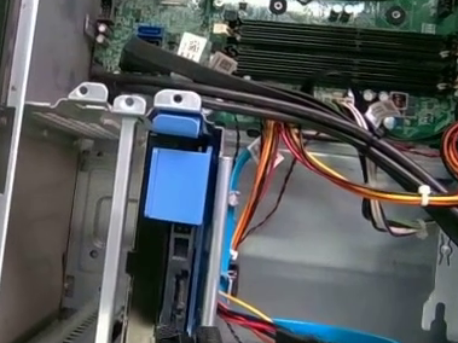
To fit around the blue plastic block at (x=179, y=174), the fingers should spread 21 millimeters.
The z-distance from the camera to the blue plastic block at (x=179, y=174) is 176 millimeters.
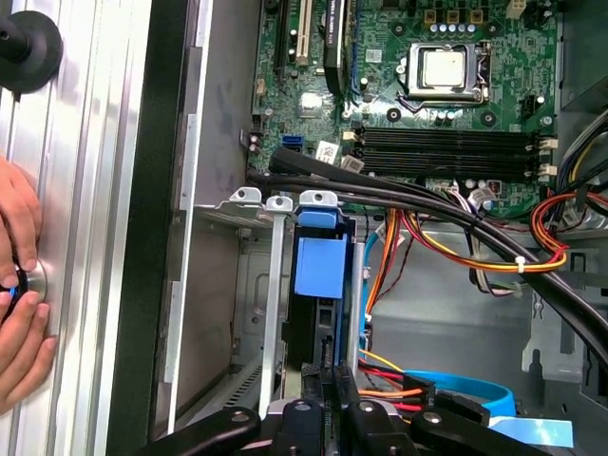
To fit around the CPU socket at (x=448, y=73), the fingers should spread 68 millimeters.
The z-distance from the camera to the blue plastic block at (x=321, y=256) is 170 millimeters.
